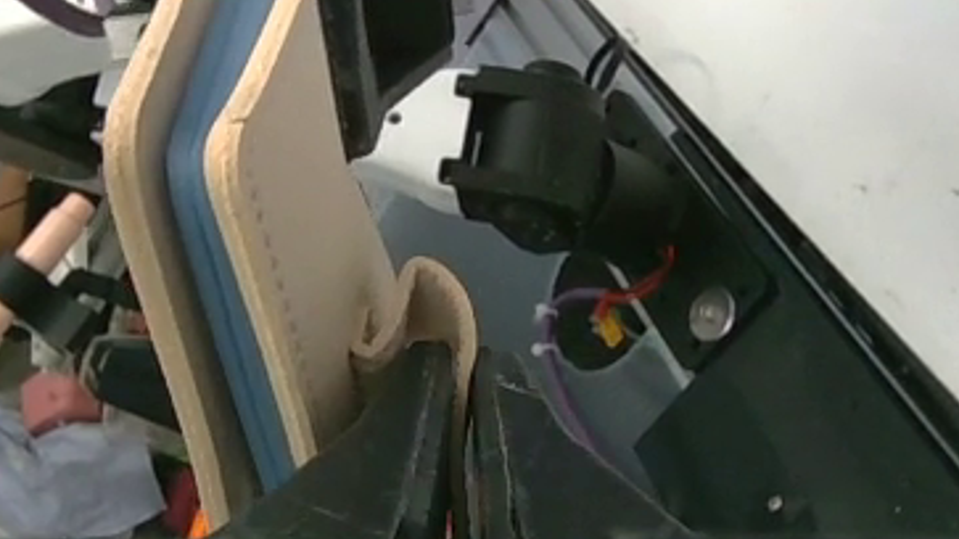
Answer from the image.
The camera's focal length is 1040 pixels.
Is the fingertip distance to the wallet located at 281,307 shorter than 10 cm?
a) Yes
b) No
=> a) Yes
